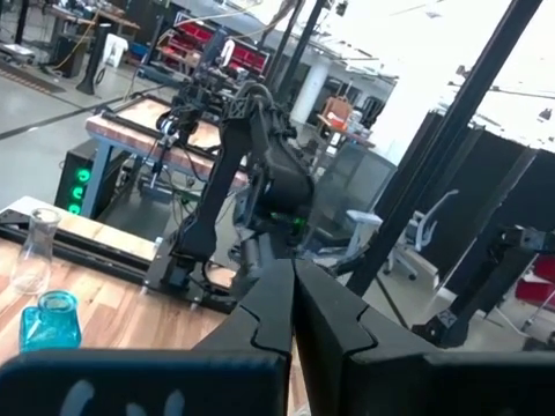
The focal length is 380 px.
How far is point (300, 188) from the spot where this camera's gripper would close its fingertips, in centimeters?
35.2

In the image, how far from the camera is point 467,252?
3.798 m

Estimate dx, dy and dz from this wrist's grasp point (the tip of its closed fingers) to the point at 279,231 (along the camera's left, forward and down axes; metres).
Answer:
(0.004, 0.350, 0.009)

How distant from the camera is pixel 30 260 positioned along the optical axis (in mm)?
616

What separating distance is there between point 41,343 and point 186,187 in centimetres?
255.7

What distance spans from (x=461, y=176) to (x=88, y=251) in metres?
3.801

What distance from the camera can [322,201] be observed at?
285.4cm

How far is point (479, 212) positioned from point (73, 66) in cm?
562.1

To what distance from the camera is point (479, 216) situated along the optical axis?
377.5 centimetres

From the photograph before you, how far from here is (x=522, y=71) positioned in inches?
158.31

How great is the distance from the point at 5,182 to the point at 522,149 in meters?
4.394

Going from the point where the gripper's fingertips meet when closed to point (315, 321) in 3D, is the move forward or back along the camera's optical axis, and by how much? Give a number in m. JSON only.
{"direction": "back", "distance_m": 0.031}

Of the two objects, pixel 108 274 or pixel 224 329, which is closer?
pixel 224 329

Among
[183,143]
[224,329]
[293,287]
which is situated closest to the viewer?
[224,329]

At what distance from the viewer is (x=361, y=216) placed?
93.36 inches

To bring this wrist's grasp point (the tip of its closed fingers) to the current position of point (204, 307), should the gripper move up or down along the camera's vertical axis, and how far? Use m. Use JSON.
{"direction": "down", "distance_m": 0.194}

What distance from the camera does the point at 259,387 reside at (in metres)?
0.035

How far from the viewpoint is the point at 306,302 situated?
84 millimetres

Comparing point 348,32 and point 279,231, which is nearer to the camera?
point 279,231

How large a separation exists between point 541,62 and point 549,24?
0.417 m

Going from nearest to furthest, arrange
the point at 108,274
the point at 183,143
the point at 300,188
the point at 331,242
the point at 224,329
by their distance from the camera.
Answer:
the point at 224,329, the point at 300,188, the point at 108,274, the point at 183,143, the point at 331,242

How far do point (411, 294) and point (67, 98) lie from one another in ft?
15.849

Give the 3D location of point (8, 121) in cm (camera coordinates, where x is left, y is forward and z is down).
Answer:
(255.4, 342.1, -81.8)

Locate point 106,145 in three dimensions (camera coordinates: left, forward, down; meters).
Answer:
(0.796, 1.710, -0.294)

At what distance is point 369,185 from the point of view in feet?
8.644

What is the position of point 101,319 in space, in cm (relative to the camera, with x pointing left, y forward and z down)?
(31.0, 64.0, 19.6)

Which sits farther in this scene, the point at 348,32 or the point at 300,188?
the point at 348,32
